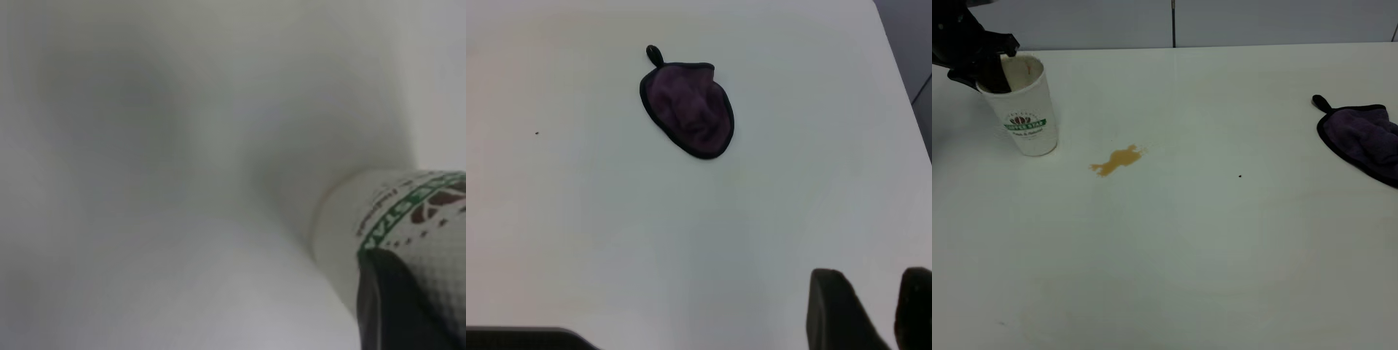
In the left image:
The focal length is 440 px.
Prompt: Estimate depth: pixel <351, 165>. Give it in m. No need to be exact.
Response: 0.21 meters

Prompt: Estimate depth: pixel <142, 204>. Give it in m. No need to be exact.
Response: 0.19 meters

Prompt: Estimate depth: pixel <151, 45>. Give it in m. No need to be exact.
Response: 0.18 meters

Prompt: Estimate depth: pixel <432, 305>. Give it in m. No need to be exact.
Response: 0.10 meters

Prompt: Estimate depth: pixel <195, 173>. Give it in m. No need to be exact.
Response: 0.20 meters

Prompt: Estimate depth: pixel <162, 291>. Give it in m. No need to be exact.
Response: 0.20 meters

